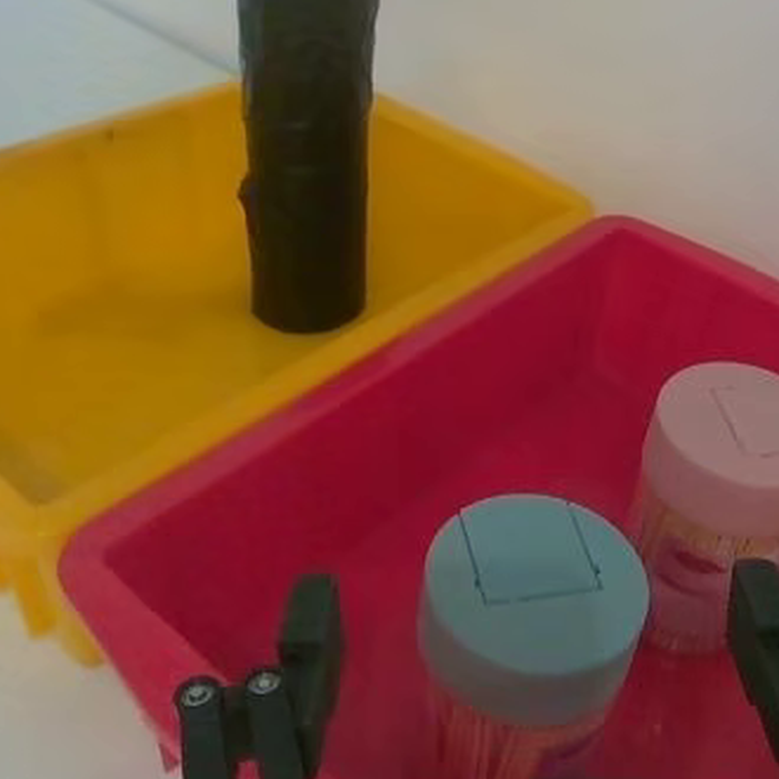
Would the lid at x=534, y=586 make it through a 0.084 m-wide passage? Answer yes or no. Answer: Yes.
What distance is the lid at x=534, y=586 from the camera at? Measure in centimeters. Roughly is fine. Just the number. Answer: 20
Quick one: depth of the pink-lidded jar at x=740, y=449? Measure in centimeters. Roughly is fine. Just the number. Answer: 24
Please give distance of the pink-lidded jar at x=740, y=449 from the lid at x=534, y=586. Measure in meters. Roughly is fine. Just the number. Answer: 0.08
